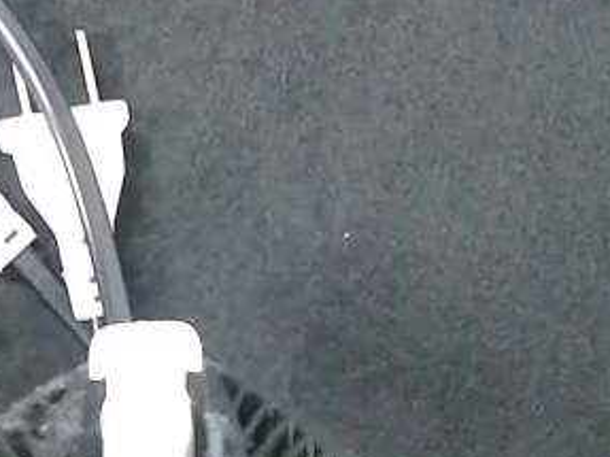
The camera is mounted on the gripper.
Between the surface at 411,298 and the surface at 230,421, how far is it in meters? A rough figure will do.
0.08
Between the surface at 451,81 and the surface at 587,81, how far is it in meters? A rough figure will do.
0.03
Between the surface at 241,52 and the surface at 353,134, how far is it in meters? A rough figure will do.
0.03
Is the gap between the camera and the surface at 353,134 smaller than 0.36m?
Yes.
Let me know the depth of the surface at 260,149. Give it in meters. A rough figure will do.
0.19
